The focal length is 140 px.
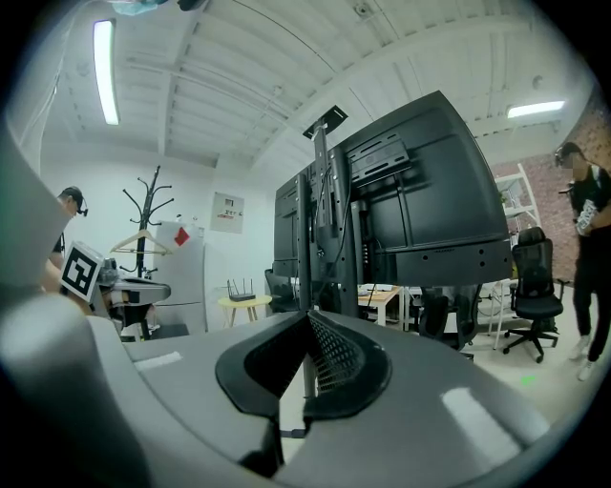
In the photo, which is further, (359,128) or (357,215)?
(359,128)

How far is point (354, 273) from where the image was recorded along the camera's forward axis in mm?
395

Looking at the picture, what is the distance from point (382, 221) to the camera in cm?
44.3

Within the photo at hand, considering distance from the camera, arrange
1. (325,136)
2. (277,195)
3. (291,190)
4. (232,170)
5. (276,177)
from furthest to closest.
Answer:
(276,177) → (232,170) → (277,195) → (291,190) → (325,136)

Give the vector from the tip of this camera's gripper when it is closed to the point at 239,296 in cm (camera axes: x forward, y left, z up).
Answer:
(126.6, 70.5, -52.3)

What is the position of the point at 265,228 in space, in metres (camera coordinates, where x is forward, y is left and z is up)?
(2.386, 0.701, 0.234)

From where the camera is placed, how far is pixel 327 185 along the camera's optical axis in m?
0.535

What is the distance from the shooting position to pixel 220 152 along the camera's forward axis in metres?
1.934

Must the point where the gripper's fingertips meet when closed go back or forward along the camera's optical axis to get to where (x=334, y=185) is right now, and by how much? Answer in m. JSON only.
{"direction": "forward", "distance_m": 0.342}

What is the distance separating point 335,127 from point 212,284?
210.9 cm

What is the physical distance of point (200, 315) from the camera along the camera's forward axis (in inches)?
49.19

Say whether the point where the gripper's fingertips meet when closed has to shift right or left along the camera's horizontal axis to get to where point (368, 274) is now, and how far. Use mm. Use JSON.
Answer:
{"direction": "right", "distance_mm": 216}

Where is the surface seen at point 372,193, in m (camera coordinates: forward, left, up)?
(0.473, -0.234, 0.172)

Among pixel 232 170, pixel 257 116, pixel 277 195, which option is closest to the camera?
pixel 277 195

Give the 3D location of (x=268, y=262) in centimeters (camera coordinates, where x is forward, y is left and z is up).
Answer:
(235.0, 64.3, -34.6)

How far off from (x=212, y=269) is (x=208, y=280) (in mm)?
160

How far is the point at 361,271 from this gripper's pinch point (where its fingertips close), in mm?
408

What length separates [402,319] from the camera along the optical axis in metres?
1.645

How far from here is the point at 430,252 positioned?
316 mm

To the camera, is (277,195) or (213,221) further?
(213,221)

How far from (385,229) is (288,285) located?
2.277 meters

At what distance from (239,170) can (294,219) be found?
1.987m

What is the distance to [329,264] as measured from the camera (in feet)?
1.849

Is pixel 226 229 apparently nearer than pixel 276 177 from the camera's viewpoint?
Yes

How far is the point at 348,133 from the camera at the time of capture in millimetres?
1757

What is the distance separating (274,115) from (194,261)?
74.93 inches

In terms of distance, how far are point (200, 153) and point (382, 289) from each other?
3.229 meters
